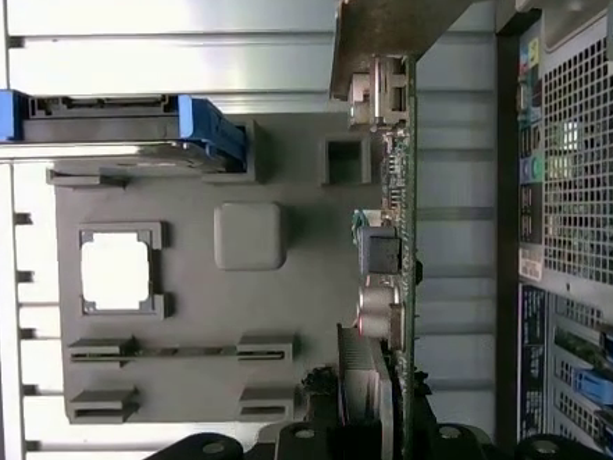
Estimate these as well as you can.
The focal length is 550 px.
In camera coordinates, pixel (512, 181) has a depth of 34.9 cm.
From where the picture was taken, pixel (207, 167) is about 29.8 cm away.
The z-distance from the camera to pixel (135, 70) is 37.7 cm.
Pixel (127, 373) sits 37.7 cm from the camera.
A string stretched from pixel (207, 167) to pixel (175, 388) would measure 16.5 cm.
